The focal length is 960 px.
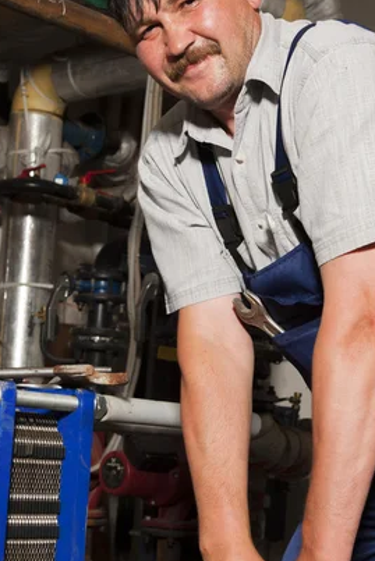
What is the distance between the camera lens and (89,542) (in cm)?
311

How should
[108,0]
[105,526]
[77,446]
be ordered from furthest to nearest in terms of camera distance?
[105,526] > [108,0] > [77,446]

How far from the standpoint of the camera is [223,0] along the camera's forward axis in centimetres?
140

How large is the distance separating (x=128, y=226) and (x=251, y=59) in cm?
201

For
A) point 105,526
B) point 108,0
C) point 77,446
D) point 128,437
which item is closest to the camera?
point 77,446

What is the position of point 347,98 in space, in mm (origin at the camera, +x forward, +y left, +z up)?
(1202, -201, 229)

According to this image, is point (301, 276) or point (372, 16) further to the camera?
point (372, 16)

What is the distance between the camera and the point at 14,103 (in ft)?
10.7

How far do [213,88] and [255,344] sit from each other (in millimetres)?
1308

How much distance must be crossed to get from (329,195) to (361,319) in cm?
16

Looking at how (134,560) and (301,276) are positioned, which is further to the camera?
(134,560)

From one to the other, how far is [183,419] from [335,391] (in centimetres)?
44

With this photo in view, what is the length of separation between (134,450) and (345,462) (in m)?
1.59

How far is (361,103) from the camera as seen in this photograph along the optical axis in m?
1.19

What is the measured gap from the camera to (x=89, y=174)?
338 cm

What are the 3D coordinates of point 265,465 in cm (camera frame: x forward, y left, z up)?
(271, -22, -53)

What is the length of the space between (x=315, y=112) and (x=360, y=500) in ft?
1.61

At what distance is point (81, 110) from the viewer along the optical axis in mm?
3665

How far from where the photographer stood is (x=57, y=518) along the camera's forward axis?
127cm

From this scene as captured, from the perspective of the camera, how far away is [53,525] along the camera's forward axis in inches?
49.5

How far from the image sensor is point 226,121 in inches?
59.4

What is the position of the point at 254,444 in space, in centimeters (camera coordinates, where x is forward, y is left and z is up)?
(250, -18, -43)
